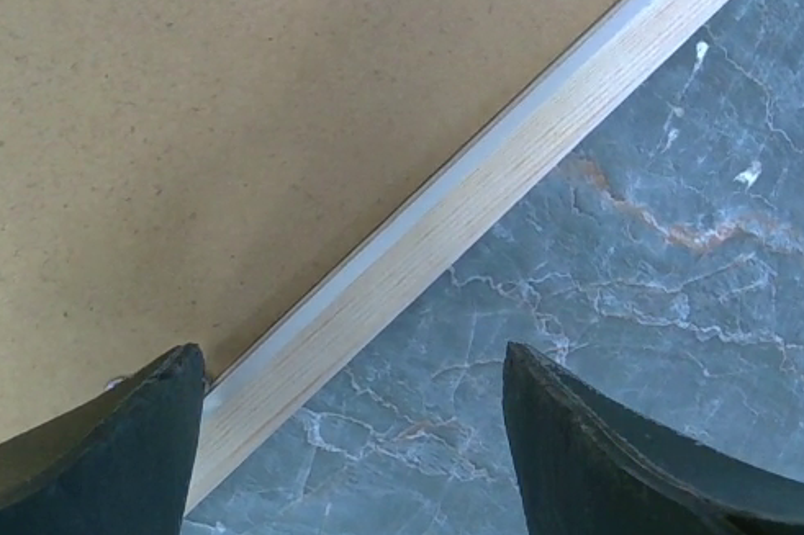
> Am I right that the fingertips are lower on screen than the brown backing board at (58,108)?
Yes.
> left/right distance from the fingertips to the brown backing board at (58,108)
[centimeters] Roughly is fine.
Roughly 6 centimeters to the left.
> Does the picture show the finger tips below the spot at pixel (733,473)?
No.
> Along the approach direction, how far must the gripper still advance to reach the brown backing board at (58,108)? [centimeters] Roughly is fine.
3 centimeters or so.
